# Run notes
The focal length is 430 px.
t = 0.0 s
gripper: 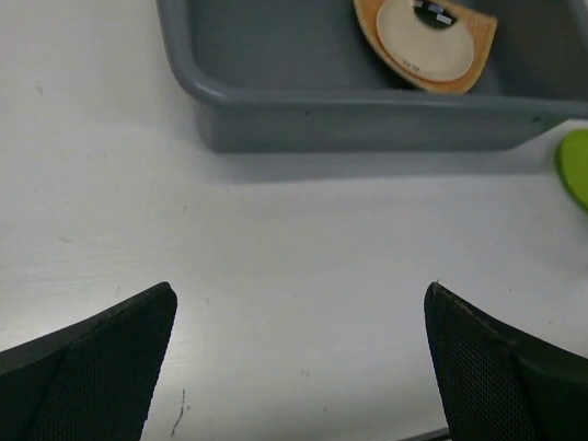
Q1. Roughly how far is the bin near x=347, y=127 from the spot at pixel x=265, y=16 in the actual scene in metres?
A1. 0.231 metres

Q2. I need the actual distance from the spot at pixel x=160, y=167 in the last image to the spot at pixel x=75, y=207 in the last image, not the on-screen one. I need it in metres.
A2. 0.090 metres

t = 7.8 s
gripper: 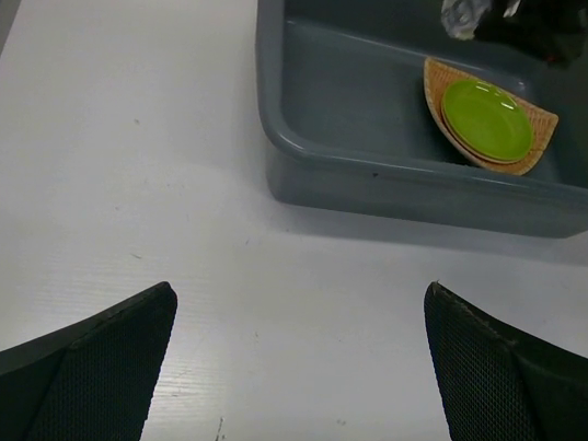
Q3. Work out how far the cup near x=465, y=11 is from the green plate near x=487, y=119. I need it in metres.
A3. 0.276 metres

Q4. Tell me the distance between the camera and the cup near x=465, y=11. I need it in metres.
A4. 0.393 metres

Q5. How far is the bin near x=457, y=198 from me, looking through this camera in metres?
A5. 0.475 metres

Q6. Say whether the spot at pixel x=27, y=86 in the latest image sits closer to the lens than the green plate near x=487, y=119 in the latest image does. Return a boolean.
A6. True

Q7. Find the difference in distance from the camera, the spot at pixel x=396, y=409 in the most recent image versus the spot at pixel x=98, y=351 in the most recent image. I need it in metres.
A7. 0.332 metres

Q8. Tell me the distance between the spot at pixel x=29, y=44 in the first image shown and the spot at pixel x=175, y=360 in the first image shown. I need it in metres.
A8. 0.367 metres

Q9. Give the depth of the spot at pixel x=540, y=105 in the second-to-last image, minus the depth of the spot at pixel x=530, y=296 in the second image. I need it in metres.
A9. -0.089 metres

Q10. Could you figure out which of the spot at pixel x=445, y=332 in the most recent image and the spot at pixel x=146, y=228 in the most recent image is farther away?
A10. The spot at pixel x=146, y=228 in the most recent image

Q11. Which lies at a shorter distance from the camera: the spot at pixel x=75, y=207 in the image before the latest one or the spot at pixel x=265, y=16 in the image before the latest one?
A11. The spot at pixel x=75, y=207 in the image before the latest one

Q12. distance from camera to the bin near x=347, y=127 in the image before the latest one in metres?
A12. 0.439 metres

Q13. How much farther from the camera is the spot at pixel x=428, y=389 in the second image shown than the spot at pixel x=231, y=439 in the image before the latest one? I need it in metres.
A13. 0.065 metres

